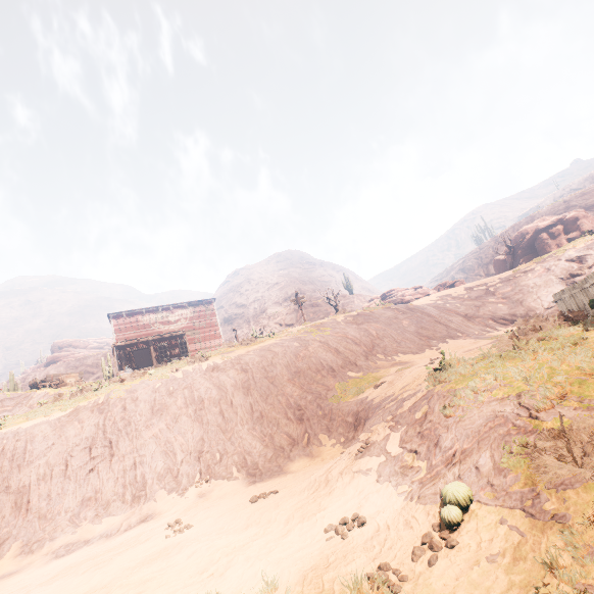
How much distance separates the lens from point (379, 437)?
311 inches

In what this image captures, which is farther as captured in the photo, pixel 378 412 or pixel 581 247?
pixel 581 247

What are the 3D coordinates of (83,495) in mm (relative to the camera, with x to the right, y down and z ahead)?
(-7954, 7400, 11644)

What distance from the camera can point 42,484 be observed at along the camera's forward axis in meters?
11.8

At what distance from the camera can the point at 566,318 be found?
8259 millimetres

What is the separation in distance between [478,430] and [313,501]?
147 inches

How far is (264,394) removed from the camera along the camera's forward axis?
50.3 feet

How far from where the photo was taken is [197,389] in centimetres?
1546

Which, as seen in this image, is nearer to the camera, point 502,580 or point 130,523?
point 502,580

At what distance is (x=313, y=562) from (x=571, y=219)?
42.3m

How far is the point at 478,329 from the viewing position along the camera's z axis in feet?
79.7

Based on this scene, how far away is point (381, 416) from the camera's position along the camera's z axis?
29.5 ft

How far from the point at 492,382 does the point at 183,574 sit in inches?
251

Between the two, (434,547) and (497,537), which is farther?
(434,547)

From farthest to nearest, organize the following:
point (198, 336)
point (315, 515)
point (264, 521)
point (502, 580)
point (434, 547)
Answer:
point (198, 336)
point (264, 521)
point (315, 515)
point (434, 547)
point (502, 580)

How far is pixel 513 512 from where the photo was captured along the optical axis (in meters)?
3.68

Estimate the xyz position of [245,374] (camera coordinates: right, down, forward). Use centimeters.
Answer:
(-265, 397, 1643)

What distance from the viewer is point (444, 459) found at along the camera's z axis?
5.39 metres

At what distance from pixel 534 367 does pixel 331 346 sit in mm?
13492

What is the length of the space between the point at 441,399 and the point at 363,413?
5.65 m

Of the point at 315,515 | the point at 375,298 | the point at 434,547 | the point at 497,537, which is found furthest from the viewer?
the point at 375,298

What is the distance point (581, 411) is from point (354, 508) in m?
3.90

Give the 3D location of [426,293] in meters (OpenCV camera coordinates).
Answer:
(14.28, -0.27, 36.79)
